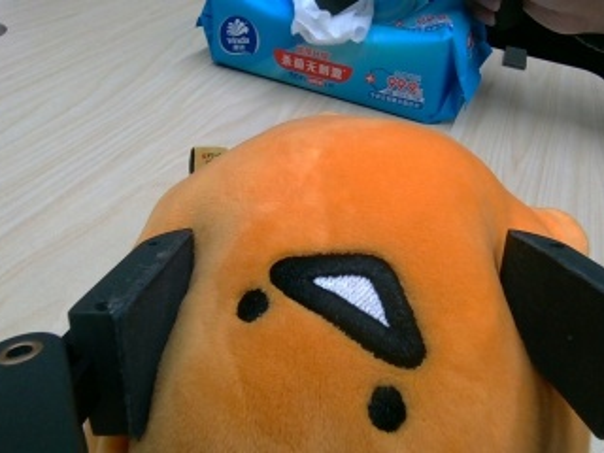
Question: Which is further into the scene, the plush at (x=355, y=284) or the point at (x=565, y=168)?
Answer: The point at (x=565, y=168)

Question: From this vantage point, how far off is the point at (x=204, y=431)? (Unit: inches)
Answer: 2.7 inches

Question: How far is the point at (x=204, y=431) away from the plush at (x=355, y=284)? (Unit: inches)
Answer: 1.4 inches

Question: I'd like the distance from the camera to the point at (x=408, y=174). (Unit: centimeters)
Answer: 8.2 centimeters

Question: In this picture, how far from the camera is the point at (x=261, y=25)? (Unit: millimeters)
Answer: 299 millimeters

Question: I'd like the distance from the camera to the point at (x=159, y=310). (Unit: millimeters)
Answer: 75 millimeters

